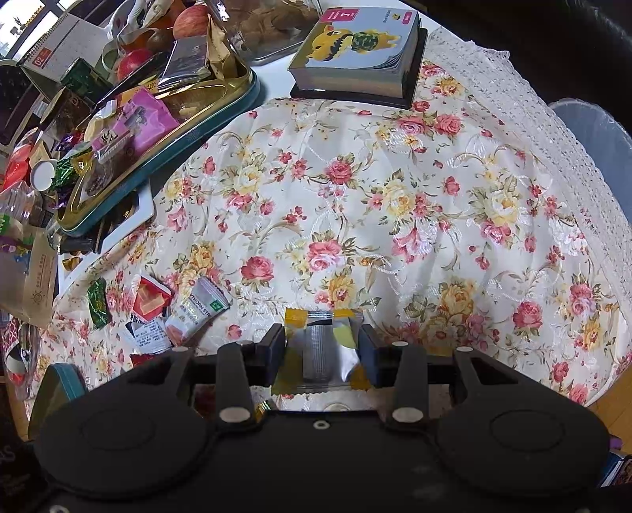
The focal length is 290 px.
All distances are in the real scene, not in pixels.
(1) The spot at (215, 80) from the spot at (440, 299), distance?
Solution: around 11.8 in
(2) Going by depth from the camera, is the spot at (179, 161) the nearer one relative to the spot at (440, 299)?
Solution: nope
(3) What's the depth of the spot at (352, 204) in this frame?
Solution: around 9.1 in
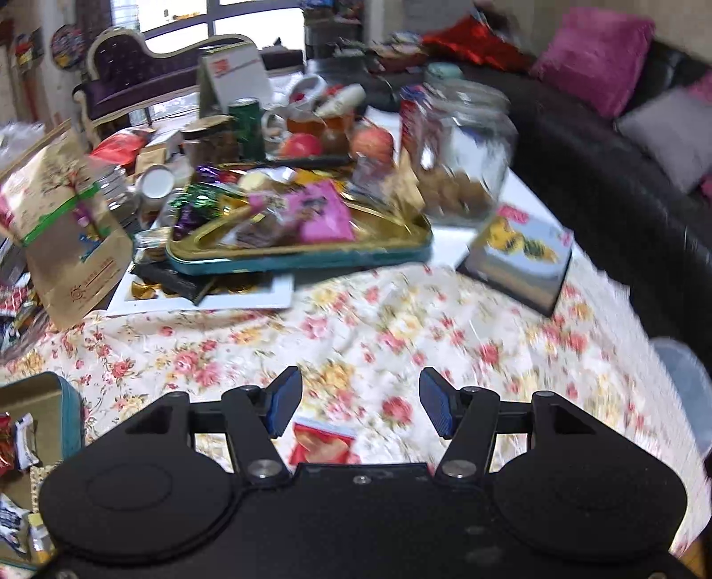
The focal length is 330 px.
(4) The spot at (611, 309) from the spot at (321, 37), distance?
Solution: around 80.1 in
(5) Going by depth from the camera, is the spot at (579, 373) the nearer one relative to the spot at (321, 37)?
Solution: yep
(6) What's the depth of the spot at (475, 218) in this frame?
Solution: around 16.7 in
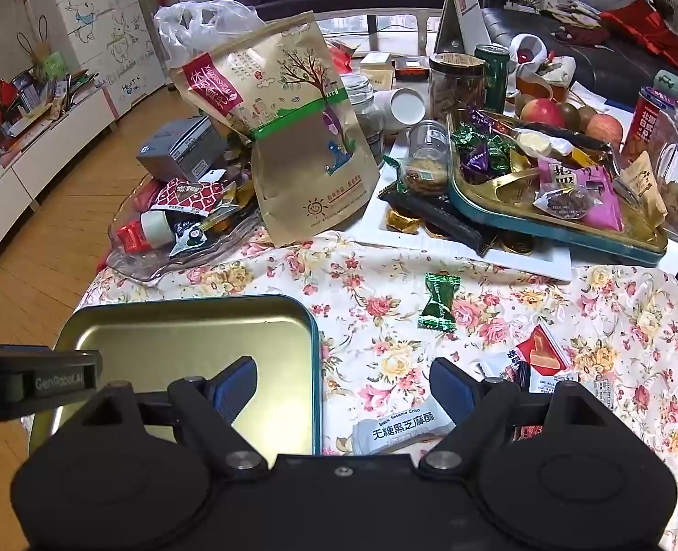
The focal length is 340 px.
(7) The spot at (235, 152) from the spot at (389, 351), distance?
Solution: around 13.7 in
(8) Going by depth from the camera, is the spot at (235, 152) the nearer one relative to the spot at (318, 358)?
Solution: nope
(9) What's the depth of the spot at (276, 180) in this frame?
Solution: around 12.7 in
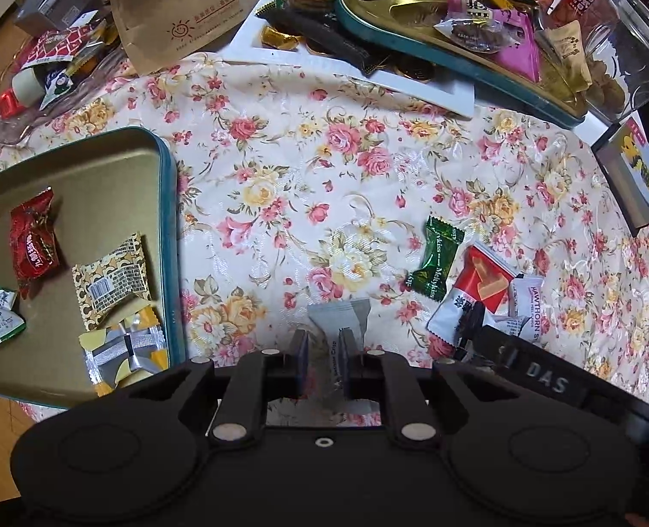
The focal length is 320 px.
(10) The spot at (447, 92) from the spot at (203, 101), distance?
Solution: around 8.3 in
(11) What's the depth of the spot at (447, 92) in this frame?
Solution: around 9.5 in
